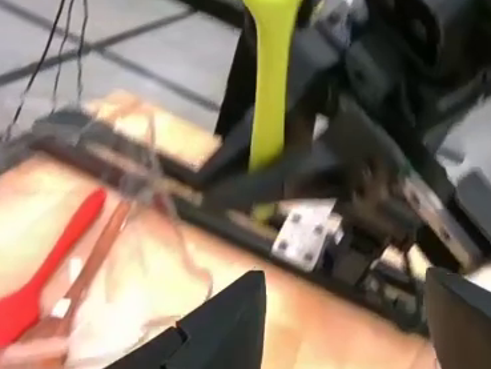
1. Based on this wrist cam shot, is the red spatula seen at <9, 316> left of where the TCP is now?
Yep.
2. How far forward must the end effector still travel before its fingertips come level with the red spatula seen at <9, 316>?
179 millimetres.
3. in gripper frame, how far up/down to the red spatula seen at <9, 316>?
Down 132 millimetres.
